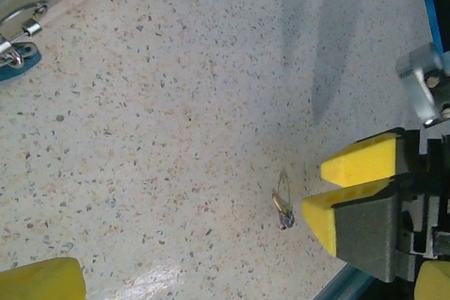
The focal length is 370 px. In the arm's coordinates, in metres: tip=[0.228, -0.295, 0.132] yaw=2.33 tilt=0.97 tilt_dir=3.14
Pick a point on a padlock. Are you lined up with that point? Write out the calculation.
Padlock: at (4, 59)
Spot straight below the gripper: (75, 242)
Offset right in the picture ≈ -0.048 m
Offset up in the picture ≈ 0.062 m
Picture right, in the arm's axes = (cos(yaw), sin(yaw)) = (cos(2.33), sin(2.33)) = (-0.688, 0.725)
Picture up, in the arm's axes = (-sin(yaw), cos(yaw)) = (-0.725, -0.688)
Move = offset right * picture right + offset up * picture up = -0.048 * (-0.688, 0.725) + 0.062 * (-0.725, -0.688) = (-0.012, -0.077) m
New position = tip + move = (0.228, -0.295) + (-0.012, -0.077) = (0.216, -0.372) m
Distance to move = sqrt((-0.012)^2 + (-0.077)^2) = 0.078 m
Lined up (within 0.02 m)? 0.078 >= 0.02, so no
